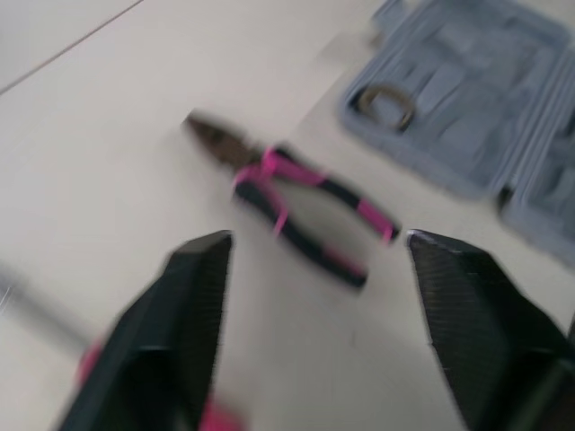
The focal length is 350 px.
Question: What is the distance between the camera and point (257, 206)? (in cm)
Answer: 19.6 centimetres.

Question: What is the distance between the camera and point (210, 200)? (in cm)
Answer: 21.5 centimetres.

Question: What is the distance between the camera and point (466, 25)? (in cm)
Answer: 30.5 centimetres.

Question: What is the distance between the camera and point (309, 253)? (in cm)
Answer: 18.8 centimetres.

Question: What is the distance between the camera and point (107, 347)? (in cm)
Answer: 6.2 centimetres.

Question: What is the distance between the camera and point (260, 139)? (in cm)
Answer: 24.0 centimetres.

